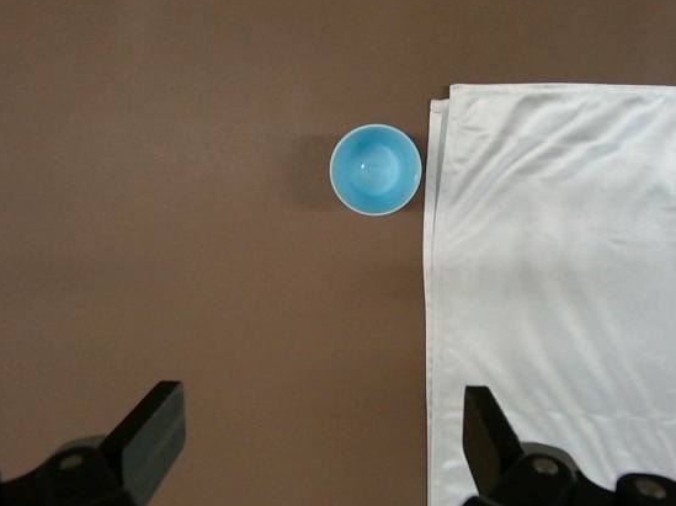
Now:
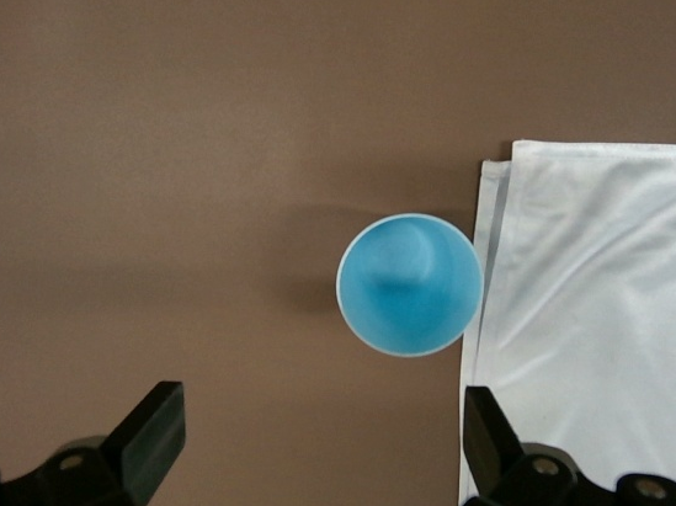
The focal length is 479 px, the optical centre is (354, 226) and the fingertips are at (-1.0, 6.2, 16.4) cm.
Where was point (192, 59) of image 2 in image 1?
[232, 40]
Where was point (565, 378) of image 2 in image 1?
[495, 251]
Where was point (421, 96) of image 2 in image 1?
[387, 57]
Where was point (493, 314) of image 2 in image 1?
[442, 206]
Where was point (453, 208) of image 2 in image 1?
[413, 133]
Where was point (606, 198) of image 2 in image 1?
[516, 122]
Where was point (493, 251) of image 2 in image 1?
[440, 162]
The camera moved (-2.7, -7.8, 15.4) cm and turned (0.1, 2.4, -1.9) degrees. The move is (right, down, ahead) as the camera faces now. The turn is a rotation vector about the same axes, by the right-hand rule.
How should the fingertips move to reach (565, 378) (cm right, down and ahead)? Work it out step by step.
Match in image 1: (495, 251)
Lens distortion: small
Without the rotation = (495, 251) rotated by (-0.1, -2.4, 1.9) degrees = (473, 256)
Shift in y = 256 − 378 = -122 px
Pixels from centre = 256 − 226 = 30 px
Depth = (focal length × move down − pixels from centre × move ahead) / shift = (479 × (-7.8) − 30 × 15.4) / (-122) = (-3736.2 − 462) / (-122) = -4198.2 / (-122) = 34.4 cm
Right of the camera ≈ 15.3 cm
Down from the camera ≈ 11.0 cm
From the fingertips = (right, down, depth) − fingertips = (15.3, 11.0, 34.4) − (-1.0, 6.2, 16.4) = (16.3, 4.8, 18.0) cm
Between the fingers? no
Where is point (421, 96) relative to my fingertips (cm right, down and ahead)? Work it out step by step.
Match in image 1: (387, 57)
Lens distortion: small
Without the rotation = (387, 57) rotated by (-0.1, -2.4, 1.9) degrees = (372, 59)
Shift in x = 372 − 421 = -49 px
Pixels from centre = 372 − 354 = 18 px
Depth = (focal length × move right − pixels from centre × move ahead) / shift = (479 × (-2.7) − 18 × 15.4) / (-49) = (-1293.3 − 277.2) / (-49) = -1570.5 / (-49) = 32.1 cm
Right of the camera = (x − centre x) × depth / focal length = (421 − 354) × 32.1 / 479 = 4.5 cm
Down from the camera = (y − centre y) × depth / focal length = (96 − 226) × 32.1 / 479 = -8.7 cm
From the fingertips = (right, down, depth) − fingertips = (4.5, -8.7, 32.1) − (-1.0, 6.2, 16.4) = (5.5, -14.9, 15.7) cm
Between the fingers? no
